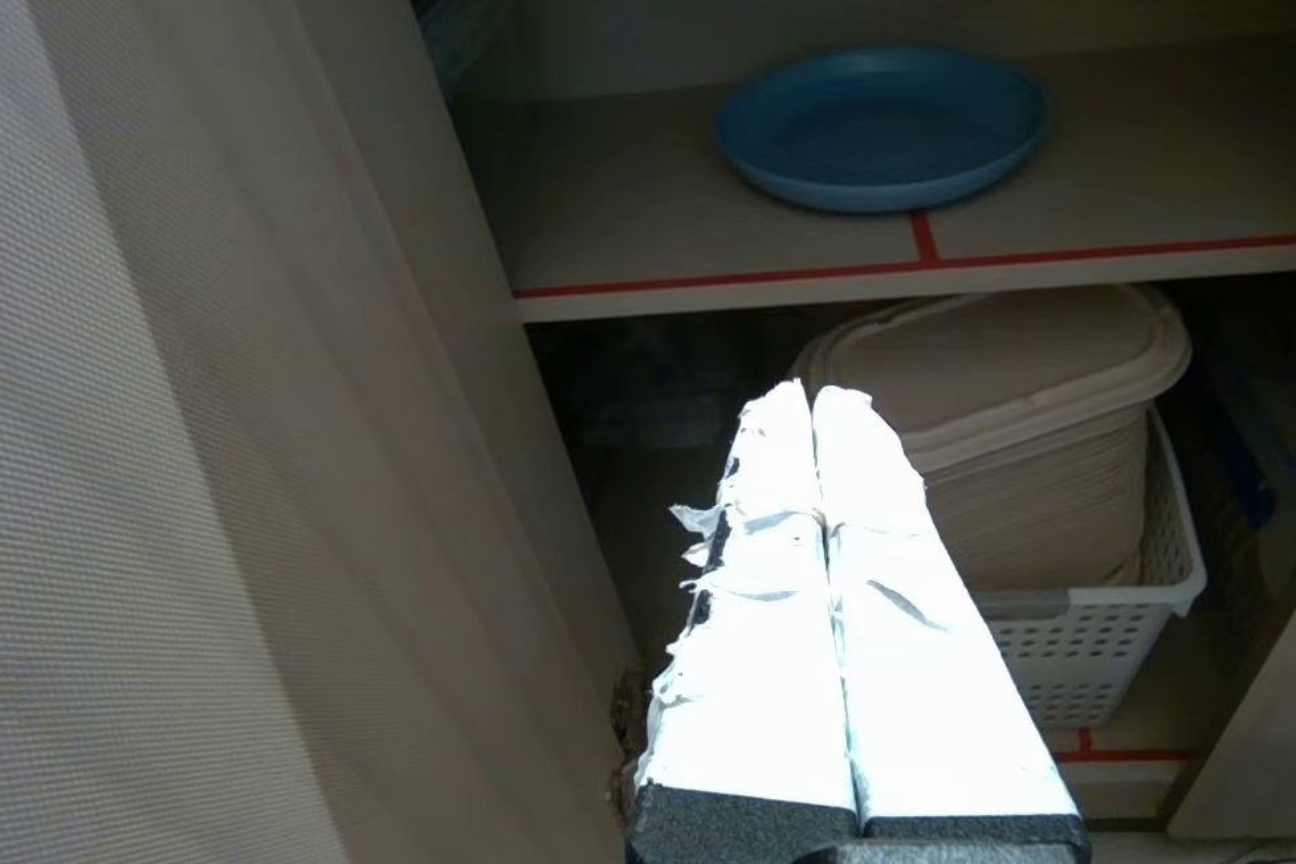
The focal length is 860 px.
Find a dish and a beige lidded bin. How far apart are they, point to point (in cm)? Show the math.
Dish: pixel (883, 126), depth ≈ 54.4 cm
Beige lidded bin: pixel (1015, 419), depth ≈ 49.0 cm
Difference in the image plane ≈ 20.0 cm
Depth difference = 54.4 - 49.0 = 5.4 cm
Distance = sqrt(difference in the image plane^2 + depth difference^2) = sqrt(20.0^2 + 5.4^2) = 20.7 cm
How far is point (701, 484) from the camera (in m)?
0.92
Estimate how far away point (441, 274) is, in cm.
35.1
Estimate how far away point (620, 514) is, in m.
0.90
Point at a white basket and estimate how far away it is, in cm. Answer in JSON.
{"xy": [1080, 634], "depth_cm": 57.1}
